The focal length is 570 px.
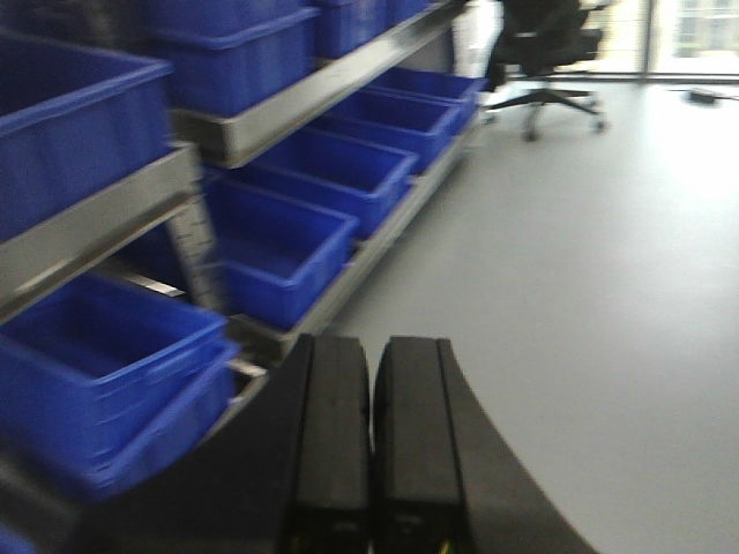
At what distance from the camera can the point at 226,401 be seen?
1.066 m

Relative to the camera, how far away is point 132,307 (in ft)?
3.543

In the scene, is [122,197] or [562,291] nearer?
[122,197]

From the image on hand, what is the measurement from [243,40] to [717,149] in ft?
7.553

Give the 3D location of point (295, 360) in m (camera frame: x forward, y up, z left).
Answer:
(0.110, -0.021, 0.012)

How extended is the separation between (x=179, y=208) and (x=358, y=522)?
97.4 centimetres

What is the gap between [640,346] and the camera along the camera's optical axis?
1551 millimetres

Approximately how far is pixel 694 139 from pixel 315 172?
1.823 meters

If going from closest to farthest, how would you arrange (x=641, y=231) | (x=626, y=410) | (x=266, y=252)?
1. (x=626, y=410)
2. (x=266, y=252)
3. (x=641, y=231)

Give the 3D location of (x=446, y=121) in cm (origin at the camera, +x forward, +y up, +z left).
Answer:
(212.9, 48.2, -32.9)

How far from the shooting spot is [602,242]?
2015mm

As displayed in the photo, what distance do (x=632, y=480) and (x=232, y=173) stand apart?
4.286ft

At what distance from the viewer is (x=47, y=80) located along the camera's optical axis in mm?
981

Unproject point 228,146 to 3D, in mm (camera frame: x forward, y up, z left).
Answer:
(1118, 206, 254)

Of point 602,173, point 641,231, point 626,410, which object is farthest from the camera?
point 602,173

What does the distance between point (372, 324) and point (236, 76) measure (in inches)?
35.82

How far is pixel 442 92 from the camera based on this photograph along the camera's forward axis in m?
2.575

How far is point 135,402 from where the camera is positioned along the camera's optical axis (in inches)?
35.66

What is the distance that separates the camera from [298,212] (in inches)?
60.34

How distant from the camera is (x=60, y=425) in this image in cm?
80.0

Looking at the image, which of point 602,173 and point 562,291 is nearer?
point 562,291

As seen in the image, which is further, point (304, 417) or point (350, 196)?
point (350, 196)

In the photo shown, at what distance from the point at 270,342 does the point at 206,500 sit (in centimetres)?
128.1
